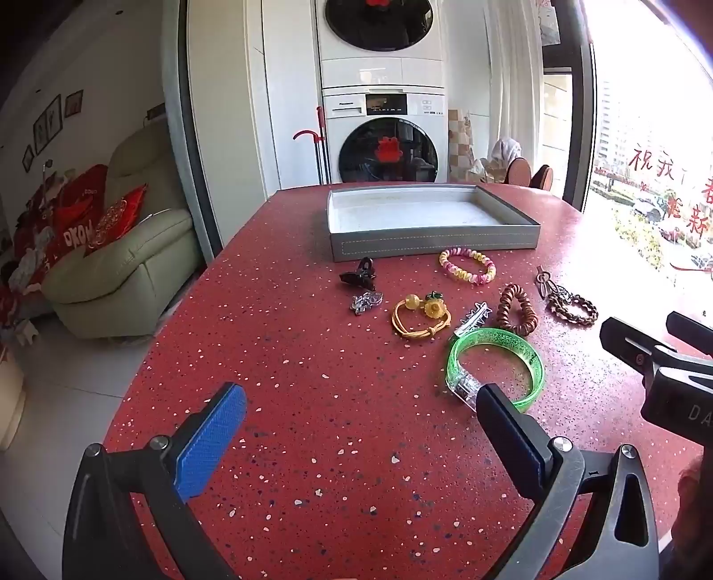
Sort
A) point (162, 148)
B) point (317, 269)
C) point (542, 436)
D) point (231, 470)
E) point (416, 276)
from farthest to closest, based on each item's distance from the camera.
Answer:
point (162, 148) > point (317, 269) > point (416, 276) > point (231, 470) > point (542, 436)

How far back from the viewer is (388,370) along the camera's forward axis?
0.194 meters

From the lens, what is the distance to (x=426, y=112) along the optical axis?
105.3 centimetres

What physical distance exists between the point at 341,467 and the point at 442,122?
1432 millimetres

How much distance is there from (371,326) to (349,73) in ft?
4.197

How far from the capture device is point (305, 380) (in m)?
0.192

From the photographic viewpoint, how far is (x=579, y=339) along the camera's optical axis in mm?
193

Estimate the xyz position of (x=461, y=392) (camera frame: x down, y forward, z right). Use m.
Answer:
(0.057, 0.164, 0.066)

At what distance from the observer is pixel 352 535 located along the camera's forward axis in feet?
0.347

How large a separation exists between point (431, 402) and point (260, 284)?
0.225 meters

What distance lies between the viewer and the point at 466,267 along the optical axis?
0.297 metres

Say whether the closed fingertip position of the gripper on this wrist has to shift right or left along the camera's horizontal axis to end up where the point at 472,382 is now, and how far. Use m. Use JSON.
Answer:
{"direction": "right", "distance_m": 0.073}

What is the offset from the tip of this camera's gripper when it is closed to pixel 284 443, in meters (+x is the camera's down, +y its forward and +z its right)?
(0.051, 0.022, -0.047)

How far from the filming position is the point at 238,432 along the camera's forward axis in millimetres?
157

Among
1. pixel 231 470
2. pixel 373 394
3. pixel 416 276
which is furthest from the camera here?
pixel 416 276

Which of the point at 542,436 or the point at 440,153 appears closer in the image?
the point at 542,436

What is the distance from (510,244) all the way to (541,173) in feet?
2.816

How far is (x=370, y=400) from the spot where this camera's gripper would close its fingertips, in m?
0.052

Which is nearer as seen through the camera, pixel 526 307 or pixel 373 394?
pixel 373 394

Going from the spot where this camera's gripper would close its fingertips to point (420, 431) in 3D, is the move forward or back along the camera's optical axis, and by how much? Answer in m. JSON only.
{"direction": "forward", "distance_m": 0.023}

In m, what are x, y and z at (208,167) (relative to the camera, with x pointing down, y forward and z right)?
(-0.568, 0.905, -0.621)

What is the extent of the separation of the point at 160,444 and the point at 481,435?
165 mm

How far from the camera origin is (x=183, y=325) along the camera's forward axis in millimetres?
249

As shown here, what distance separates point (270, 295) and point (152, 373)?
0.487 feet

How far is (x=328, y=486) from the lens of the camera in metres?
0.129

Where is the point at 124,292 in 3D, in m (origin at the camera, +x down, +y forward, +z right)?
(-0.048, 0.746, -0.876)

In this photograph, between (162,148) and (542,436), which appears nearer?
(542,436)
